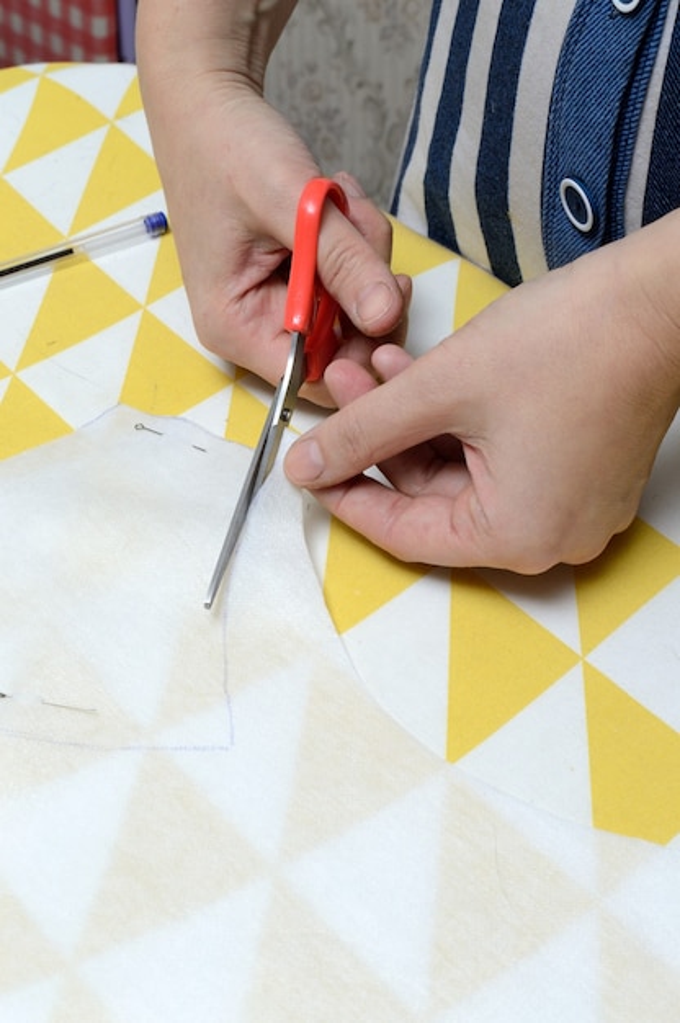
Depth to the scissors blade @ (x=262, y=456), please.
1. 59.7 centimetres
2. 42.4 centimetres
1
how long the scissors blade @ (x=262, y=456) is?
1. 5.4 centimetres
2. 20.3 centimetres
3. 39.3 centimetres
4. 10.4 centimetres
4
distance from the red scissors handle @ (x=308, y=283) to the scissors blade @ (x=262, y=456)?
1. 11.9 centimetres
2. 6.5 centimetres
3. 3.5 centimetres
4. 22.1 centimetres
2
